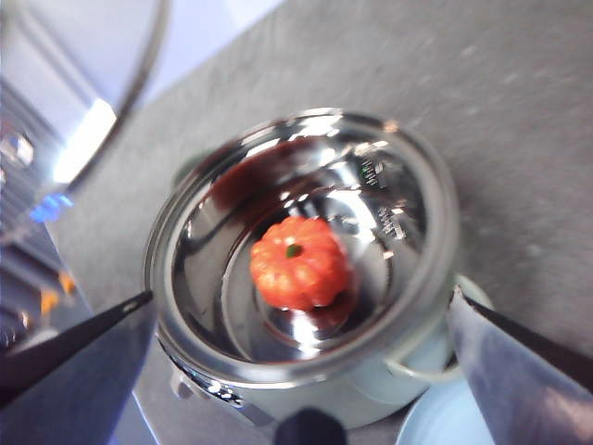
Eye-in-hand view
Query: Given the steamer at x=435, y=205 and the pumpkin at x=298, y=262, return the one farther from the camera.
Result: the pumpkin
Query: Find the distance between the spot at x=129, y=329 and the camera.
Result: about 92 millimeters
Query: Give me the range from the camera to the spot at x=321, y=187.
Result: about 394 millimeters
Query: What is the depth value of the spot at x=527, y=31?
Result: about 538 millimeters
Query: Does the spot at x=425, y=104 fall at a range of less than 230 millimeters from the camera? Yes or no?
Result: no
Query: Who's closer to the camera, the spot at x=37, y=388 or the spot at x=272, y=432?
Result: the spot at x=37, y=388
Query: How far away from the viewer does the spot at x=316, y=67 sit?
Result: about 655 millimeters
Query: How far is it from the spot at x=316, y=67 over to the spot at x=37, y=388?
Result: about 652 millimeters
